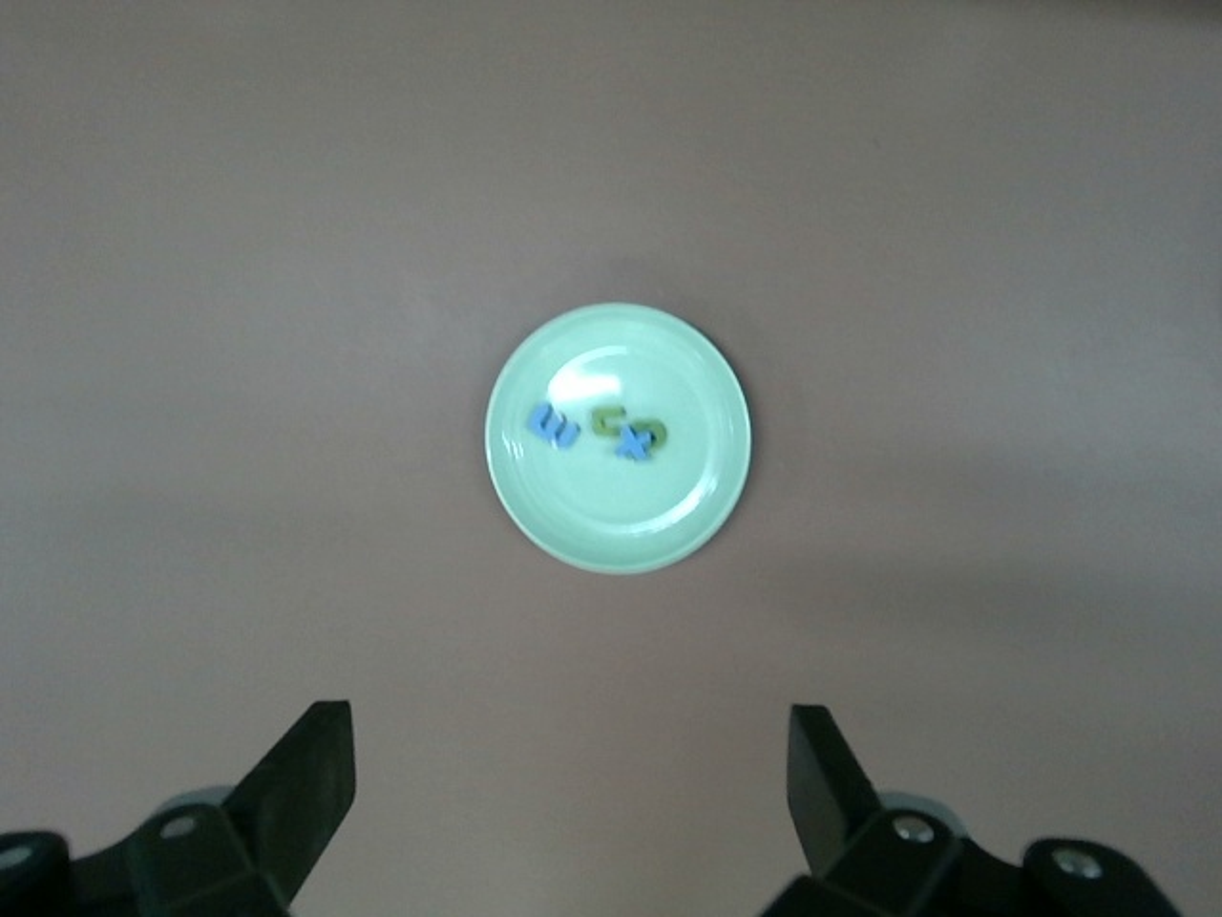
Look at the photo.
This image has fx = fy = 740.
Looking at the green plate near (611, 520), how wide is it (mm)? roughly 202 mm
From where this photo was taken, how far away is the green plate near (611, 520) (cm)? The camera is 58.3 cm from the green plate near (611, 520).
